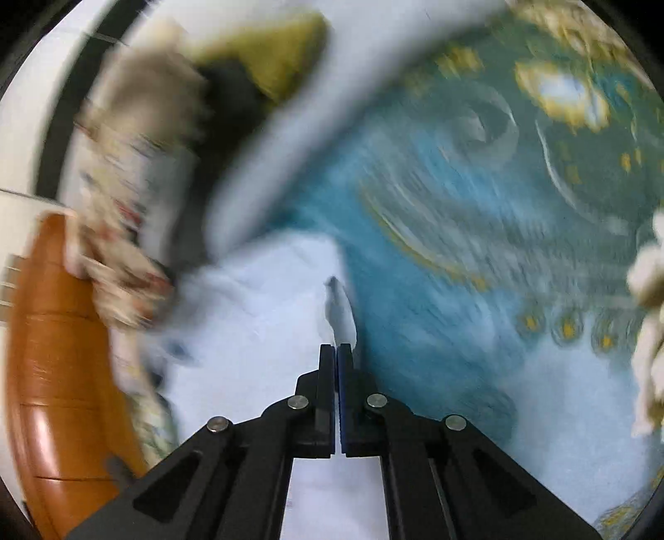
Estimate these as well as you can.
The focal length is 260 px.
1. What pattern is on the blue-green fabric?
Flowers and swirling lines
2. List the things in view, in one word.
Fabrics
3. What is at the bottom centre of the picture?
It is a black two-fingered gripper.
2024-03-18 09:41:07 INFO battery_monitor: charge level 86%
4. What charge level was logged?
The logged charge level was 86%.
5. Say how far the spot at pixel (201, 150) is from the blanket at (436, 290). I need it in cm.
roughly 24.0 cm
